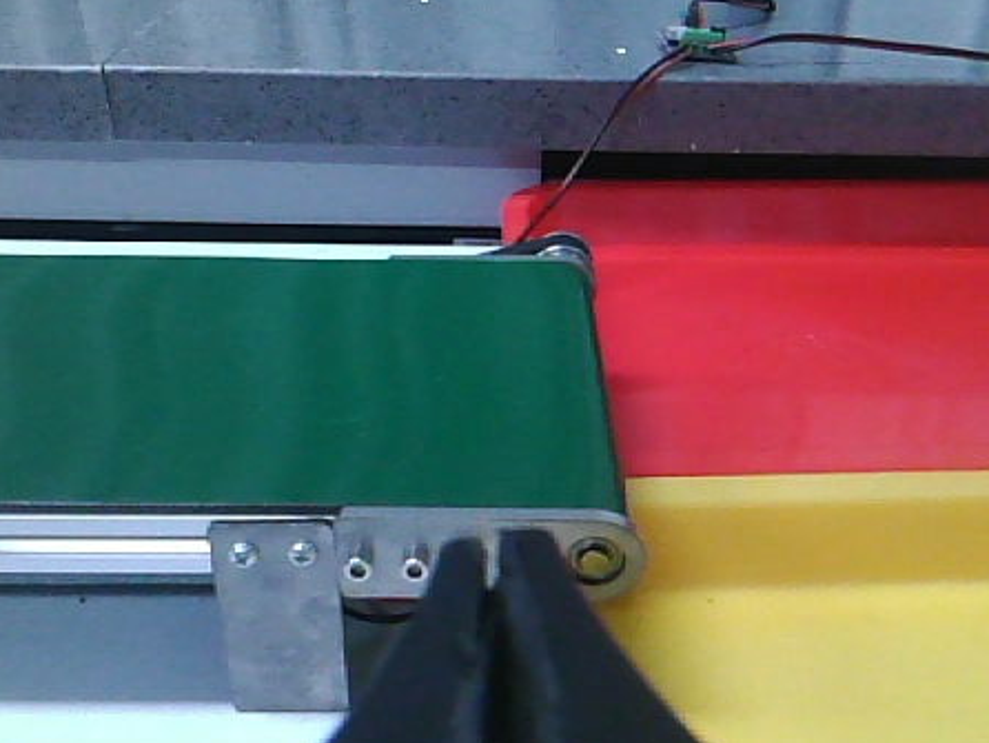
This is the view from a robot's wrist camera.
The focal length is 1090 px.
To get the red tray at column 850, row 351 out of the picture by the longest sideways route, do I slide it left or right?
left
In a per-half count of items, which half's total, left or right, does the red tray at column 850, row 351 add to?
right
